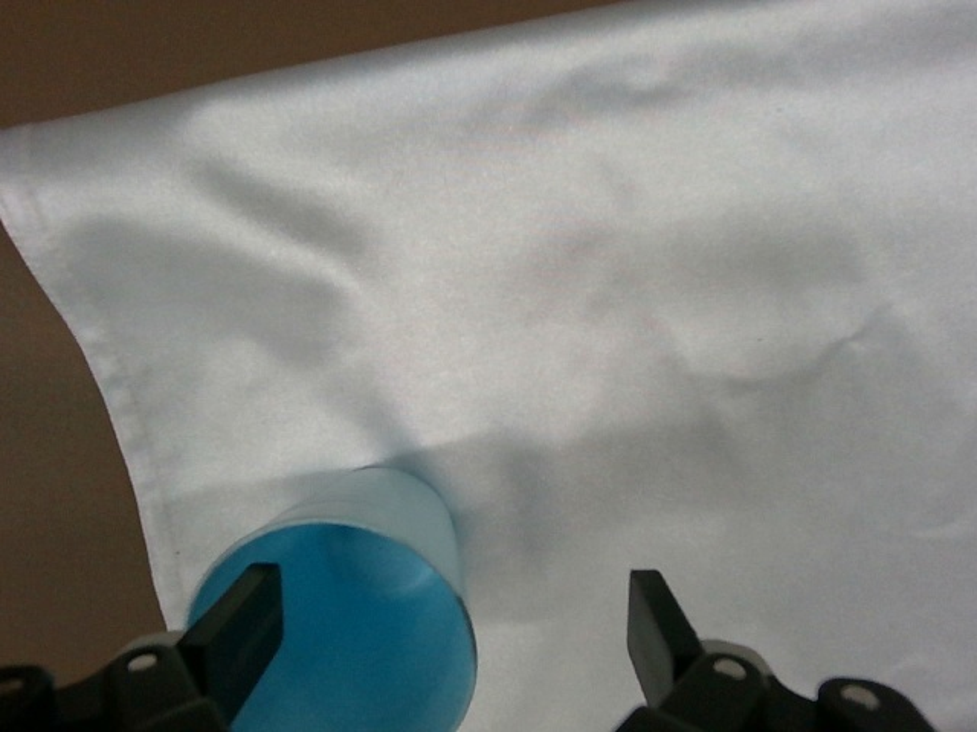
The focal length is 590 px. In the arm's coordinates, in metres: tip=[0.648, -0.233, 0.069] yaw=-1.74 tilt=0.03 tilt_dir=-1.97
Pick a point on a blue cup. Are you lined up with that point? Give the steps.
Blue cup: at (374, 656)
Where the gripper would land: (456, 590)
Offset right in the picture ~ -0.030 m
Offset up in the picture ~ -0.038 m
Picture right, in the arm's axes = (cos(yaw), sin(yaw)) = (cos(-1.74), sin(-1.74)) = (-0.168, -0.986)
Picture up, in the arm's axes = (-sin(yaw), cos(yaw)) = (0.986, -0.168)
Move = offset right * picture right + offset up * picture up = -0.030 * (-0.168, -0.986) + (-0.038) * (0.986, -0.168) = (-0.032, 0.036) m
New position = tip + move = (0.648, -0.233) + (-0.032, 0.036) = (0.616, -0.197) m
Distance to move = sqrt((-0.032)**2 + 0.036**2) = 0.048 m
Lined up (within 0.02 m)? 0.048 >= 0.02, so no
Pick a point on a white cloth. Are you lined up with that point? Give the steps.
White cloth: at (622, 270)
Where the gripper would land: (456, 590)
Offset right in the picture ~ 0.062 m
Offset up in the picture ~ 0.093 m
Picture right, in the arm's axes = (cos(yaw), sin(yaw)) = (cos(-1.74), sin(-1.74)) = (-0.168, -0.986)
Picture up, in the arm's axes = (-sin(yaw), cos(yaw)) = (0.986, -0.168)
Move = offset right * picture right + offset up * picture up = 0.062 * (-0.168, -0.986) + 0.093 * (0.986, -0.168) = (0.081, -0.077) m
New position = tip + move = (0.648, -0.233) + (0.081, -0.077) = (0.729, -0.310) m
Distance to move = sqrt(0.081**2 + (-0.077)**2) = 0.112 m
Lined up (within 0.02 m)? 0.112 >= 0.02, so no
